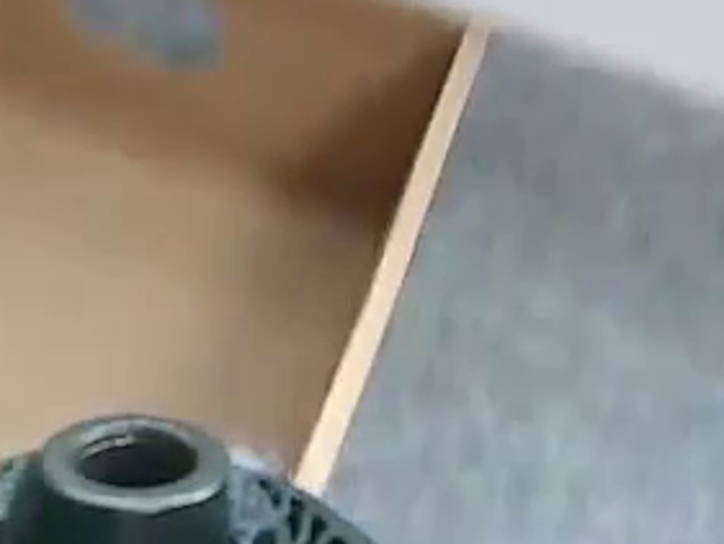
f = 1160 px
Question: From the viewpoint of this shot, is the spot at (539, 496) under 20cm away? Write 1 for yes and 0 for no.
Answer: 0

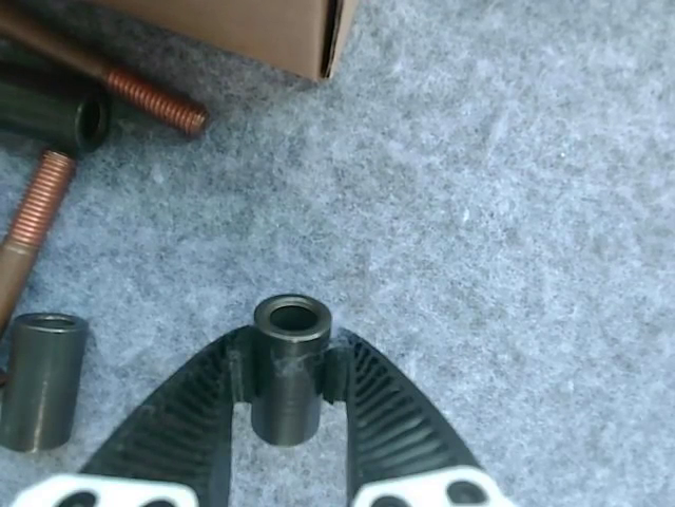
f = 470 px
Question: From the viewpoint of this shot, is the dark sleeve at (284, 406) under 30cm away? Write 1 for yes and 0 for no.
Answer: 1

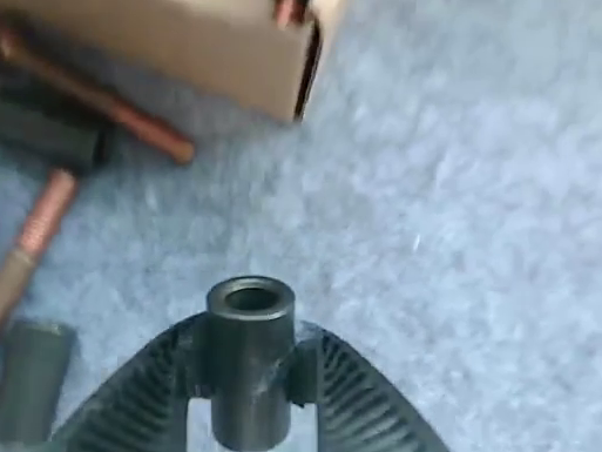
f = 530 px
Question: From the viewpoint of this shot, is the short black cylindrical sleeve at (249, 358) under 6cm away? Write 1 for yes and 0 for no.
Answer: 0

